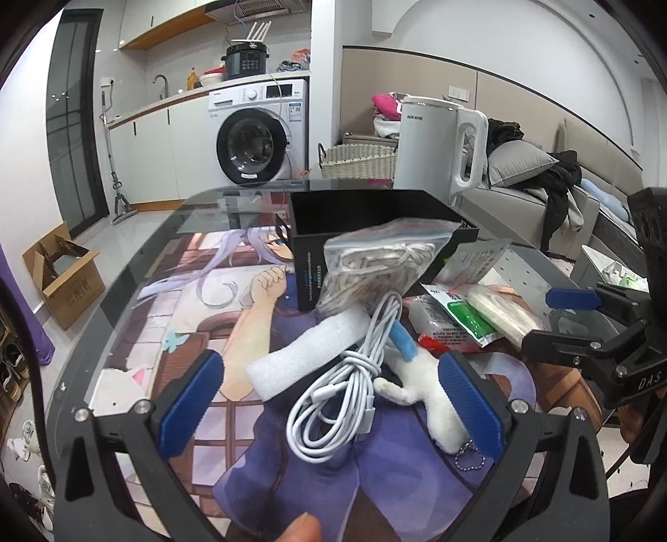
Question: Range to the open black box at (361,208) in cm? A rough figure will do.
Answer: 31

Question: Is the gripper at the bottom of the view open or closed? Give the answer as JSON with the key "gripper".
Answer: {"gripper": "open"}

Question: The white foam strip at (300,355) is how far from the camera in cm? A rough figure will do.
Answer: 15

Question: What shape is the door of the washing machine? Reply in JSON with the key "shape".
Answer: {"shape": "round"}

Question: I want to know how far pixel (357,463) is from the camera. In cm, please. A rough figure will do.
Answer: 12

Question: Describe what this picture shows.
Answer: A gripper with blue pads reaches over a glass table with an anime-style mat, cluttered with a coiled white cable, packets, a black box and a white kettle, with a kitchen counter and a sofa behind it.

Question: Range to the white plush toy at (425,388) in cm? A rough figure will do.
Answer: 14

